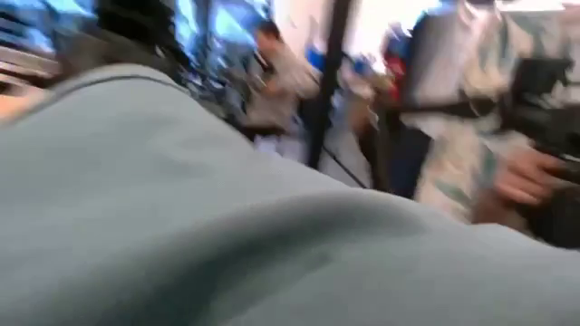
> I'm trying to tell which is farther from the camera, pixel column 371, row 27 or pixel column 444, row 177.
Pixel column 371, row 27 is deeper.
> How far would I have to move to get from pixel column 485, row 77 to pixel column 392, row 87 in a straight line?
Somewhere around 1.37 meters.
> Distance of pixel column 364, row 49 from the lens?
I'd estimate 3.60 meters.
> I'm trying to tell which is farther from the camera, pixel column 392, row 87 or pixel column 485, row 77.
The farther one is pixel column 392, row 87.
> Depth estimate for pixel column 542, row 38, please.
Estimated at 1.60 meters.
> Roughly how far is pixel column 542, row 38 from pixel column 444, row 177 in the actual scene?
The distance is about 1.00 meters.
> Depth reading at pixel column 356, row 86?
3.28 meters.
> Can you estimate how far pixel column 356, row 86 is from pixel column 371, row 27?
Just about 0.85 meters.
